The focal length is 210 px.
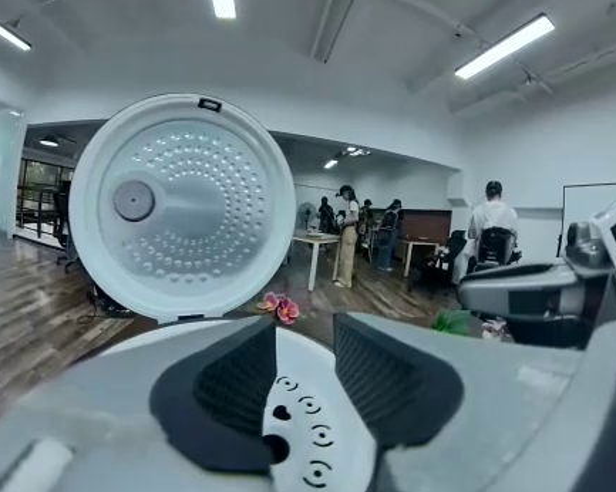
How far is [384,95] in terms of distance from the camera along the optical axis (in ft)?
8.675

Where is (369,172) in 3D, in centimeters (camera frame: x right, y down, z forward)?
(162.1, -188.3, 528.6)

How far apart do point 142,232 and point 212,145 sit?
0.418 feet

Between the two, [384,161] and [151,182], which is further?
[384,161]

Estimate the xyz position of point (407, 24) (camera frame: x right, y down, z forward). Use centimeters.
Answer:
(119.6, -246.9, 155.0)

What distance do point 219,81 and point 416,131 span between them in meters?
2.998

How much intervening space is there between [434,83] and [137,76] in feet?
14.286

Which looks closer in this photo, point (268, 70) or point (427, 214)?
point (268, 70)

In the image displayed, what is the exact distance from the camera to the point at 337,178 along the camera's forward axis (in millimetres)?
5084

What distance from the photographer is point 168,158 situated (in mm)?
199

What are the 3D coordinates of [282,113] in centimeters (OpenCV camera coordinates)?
(-33.6, -174.8, 247.6)

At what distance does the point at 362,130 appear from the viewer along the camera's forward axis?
269.9cm

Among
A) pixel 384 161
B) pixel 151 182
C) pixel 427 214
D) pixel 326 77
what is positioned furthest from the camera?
pixel 384 161

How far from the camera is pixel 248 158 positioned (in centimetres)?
25.1

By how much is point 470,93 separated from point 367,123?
1864 millimetres

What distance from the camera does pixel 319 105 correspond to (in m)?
2.537

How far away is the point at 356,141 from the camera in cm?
271.6

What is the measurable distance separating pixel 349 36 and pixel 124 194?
312.6 centimetres

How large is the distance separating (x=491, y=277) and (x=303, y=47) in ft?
11.608

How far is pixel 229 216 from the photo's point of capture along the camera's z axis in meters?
0.251

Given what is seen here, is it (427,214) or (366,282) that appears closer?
(366,282)

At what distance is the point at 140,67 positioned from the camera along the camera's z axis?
1.934m

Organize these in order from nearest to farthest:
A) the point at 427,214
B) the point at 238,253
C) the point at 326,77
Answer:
the point at 238,253 → the point at 326,77 → the point at 427,214
